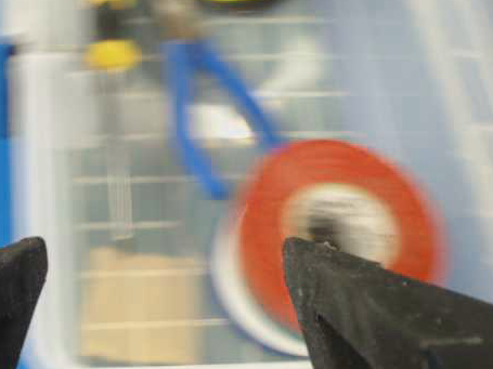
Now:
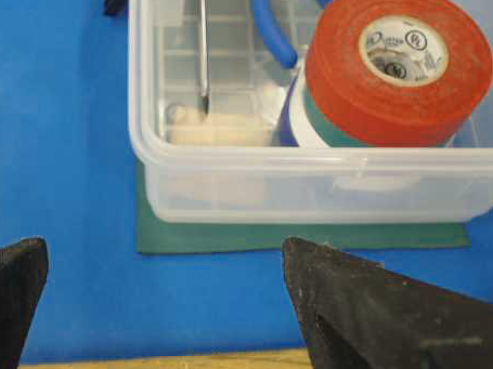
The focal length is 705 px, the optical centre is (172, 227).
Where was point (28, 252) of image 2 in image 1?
on the gripper
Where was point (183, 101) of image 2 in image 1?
[100, 242]
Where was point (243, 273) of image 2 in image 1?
out of view
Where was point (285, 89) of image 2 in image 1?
[215, 226]
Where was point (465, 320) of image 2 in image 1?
on the gripper
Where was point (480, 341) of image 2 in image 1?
on the gripper
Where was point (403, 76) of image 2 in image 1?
hidden
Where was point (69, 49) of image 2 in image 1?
out of view
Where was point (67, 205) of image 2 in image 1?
out of view
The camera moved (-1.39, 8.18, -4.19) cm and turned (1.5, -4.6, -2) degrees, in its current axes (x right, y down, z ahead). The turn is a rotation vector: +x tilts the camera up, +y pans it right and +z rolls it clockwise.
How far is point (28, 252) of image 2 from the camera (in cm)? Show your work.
Match in image 1: it moves with the camera, so can't triangulate
Estimated depth ≈ 14.8 cm
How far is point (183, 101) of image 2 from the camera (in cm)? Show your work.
Match in image 1: (100, 242)
Lens distortion: small
Corrected for the turn = (100, 242) rotated by (-1.5, 4.6, 2) degrees = (156, 259)
Disparity in y = 259 - 101 = 158 px
Pixels from centre = 259 - 227 = 32 px
Depth = (focal length × move down - pixels from centre × move ahead) / disparity = (705 × 8.18 - 32 × (-4.19)) / 158 = (5766.9 - (-134.08)) / 158 = 5900.98 / 158 = 37.3 cm
